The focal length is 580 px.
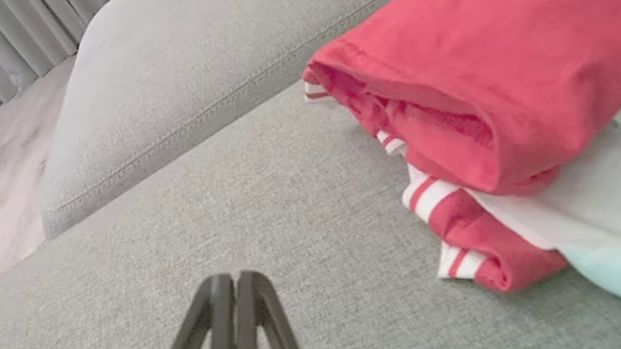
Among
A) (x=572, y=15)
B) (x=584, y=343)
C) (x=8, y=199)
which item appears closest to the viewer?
(x=584, y=343)

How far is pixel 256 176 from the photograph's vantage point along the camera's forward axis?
0.315 metres

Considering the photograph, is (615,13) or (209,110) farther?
(209,110)

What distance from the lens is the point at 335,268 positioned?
0.732 ft

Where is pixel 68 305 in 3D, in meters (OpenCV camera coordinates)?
(-0.132, 0.071, 0.297)

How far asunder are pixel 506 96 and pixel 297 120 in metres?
0.180

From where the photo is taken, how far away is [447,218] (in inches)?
7.83

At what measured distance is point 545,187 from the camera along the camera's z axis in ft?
0.617

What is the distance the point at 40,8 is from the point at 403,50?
145.52 inches

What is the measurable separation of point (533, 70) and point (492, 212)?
0.145ft

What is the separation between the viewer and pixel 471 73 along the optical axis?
0.200m

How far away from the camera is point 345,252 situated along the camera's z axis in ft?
0.750

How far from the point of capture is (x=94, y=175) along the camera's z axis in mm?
594

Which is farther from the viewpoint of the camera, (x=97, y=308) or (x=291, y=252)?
(x=97, y=308)

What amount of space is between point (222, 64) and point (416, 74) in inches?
16.97

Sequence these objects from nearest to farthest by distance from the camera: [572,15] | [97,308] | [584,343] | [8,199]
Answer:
1. [584,343]
2. [572,15]
3. [97,308]
4. [8,199]

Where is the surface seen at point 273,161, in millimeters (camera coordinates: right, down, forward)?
(-21, -7, 320)

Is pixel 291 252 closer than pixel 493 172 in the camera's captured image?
No

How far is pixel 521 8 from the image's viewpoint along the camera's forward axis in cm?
19.6

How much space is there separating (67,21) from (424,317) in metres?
3.725

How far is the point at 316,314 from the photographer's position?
0.208 metres

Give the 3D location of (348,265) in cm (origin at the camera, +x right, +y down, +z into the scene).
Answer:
(1.4, 3.5, 22.2)

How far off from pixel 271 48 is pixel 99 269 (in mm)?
345
